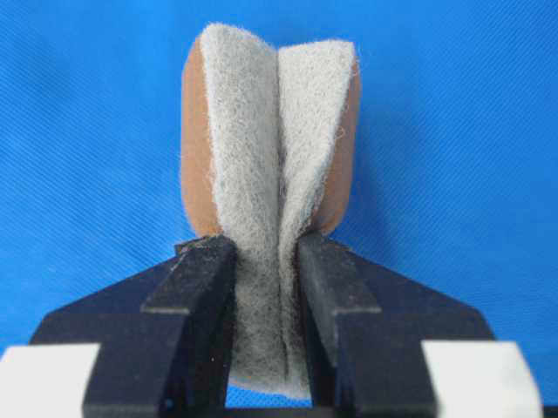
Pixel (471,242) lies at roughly 20 centimetres from the camera.
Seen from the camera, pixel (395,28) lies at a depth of 21 centimetres.
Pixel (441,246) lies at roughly 20 centimetres from the camera.
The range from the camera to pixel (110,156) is 20 centimetres.
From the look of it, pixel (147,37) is 21 centimetres from the camera.
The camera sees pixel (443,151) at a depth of 20 centimetres.
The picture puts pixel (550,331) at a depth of 20 centimetres.
